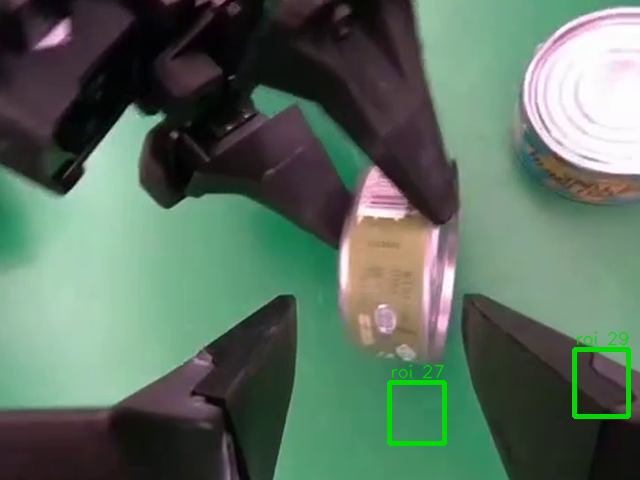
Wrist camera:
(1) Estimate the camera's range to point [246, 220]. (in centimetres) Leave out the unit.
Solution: 26.8
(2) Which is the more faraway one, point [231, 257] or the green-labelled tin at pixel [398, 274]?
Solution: point [231, 257]
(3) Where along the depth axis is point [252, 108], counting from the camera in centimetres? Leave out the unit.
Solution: 18.3
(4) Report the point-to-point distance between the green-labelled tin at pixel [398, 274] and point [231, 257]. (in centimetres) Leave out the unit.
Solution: 14.2
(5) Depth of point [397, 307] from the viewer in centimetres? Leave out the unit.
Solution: 15.0
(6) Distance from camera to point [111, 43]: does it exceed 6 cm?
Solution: Yes
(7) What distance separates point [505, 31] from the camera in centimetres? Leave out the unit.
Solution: 24.7
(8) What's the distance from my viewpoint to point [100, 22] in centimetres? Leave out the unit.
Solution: 11.1
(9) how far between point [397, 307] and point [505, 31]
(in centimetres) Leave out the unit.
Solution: 18.9
